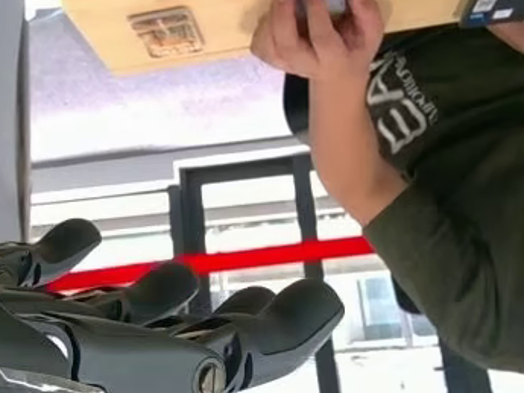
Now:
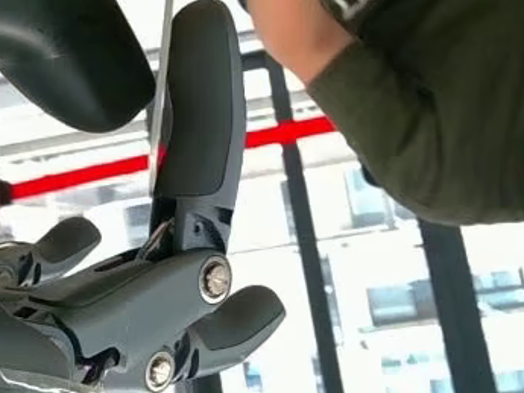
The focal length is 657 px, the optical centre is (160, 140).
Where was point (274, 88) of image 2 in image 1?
[298, 193]
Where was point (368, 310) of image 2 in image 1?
out of view
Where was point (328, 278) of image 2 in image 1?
out of view
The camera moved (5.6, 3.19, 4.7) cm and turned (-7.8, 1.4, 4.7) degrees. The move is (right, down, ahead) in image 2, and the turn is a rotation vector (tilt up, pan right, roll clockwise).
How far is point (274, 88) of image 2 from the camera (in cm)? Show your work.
In image 1: (298, 193)
Lens distortion: small
With the camera's turn undone = (298, 193) rotated by (7.8, -1.4, -4.7) degrees = (281, 93)
Parallax in x = 281 - 274 = 7 px, too small to triangulate
Depth by eye: about 364.3 cm
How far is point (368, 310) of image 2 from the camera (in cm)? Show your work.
In image 1: out of view, so can't triangulate
Depth by eye: about 318.7 cm
